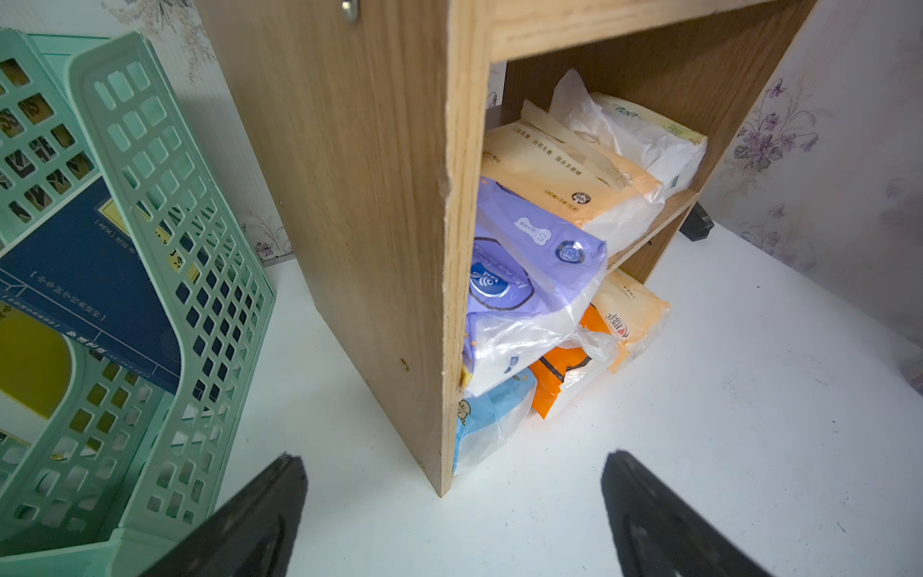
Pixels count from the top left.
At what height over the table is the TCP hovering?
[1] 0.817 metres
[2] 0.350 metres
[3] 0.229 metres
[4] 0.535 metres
3
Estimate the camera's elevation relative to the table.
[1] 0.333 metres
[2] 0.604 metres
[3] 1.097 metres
1
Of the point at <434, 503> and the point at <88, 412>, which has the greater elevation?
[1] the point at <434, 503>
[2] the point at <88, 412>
2
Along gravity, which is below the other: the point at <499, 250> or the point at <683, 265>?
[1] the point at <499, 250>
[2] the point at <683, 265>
2
